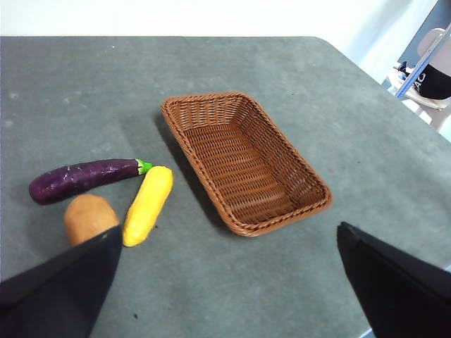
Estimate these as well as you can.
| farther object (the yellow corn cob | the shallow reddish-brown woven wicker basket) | The shallow reddish-brown woven wicker basket. |
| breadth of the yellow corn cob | 4.0 cm. |
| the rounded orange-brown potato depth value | 37.1 cm. |
